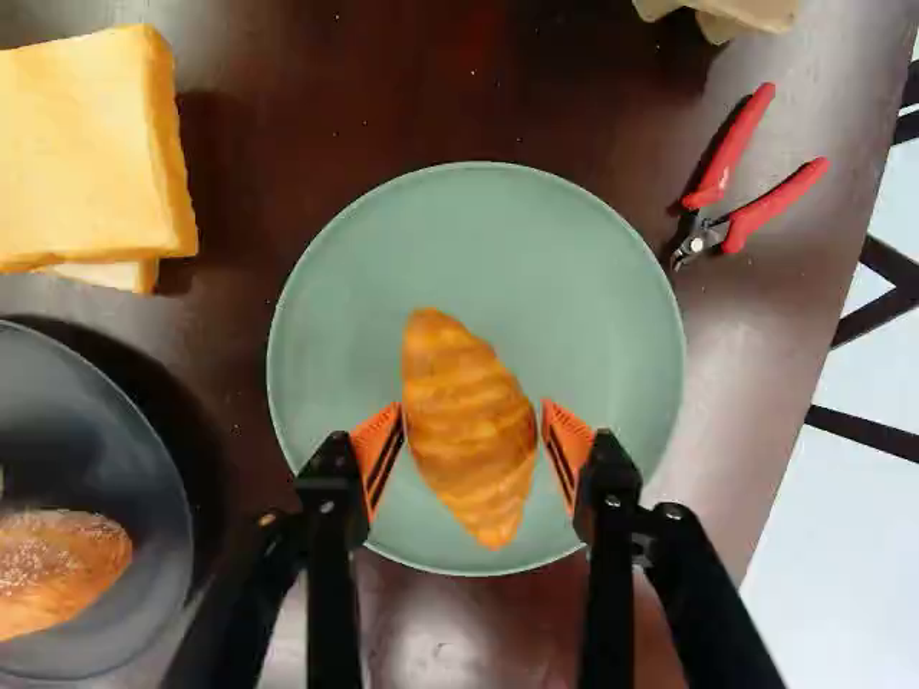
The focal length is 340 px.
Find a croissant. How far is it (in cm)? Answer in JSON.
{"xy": [473, 431], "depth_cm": 15.6}
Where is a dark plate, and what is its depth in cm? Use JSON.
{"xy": [137, 495], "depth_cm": 22.3}
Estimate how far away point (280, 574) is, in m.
0.110
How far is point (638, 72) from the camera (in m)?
0.208
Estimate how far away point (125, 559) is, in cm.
21.5
